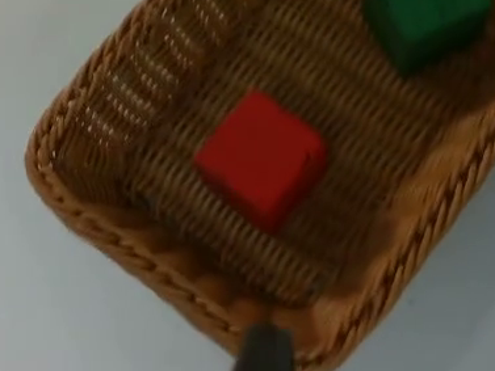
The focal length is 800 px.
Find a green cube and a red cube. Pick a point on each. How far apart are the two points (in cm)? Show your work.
Green cube: at (427, 3), depth ≈ 41.2 cm
Red cube: at (264, 159), depth ≈ 39.6 cm
Offset across the image ≈ 11.6 cm
Depth offset = 41.2 - 39.6 = 1.6 cm
Total distance = √(offset across the image² + depth offset²) = √(11.6² + 1.6²) = 11.7 cm
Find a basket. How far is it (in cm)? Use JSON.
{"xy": [255, 9], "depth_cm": 47.7}
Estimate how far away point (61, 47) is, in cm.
49.6
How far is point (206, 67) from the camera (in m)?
0.469
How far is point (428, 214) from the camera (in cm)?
37.8
